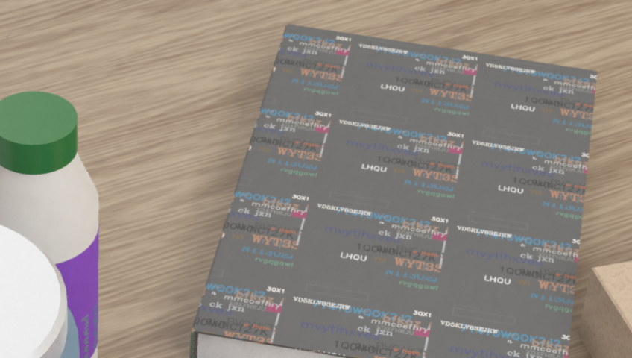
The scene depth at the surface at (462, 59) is ninety-four centimetres.
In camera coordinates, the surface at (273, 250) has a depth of eighty-three centimetres.
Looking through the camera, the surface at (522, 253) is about eighty-four centimetres away.
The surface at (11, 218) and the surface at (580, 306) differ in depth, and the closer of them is the surface at (11, 218).
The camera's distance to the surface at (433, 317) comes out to eighty-one centimetres.
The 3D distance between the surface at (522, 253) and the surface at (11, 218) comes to twenty-two centimetres.
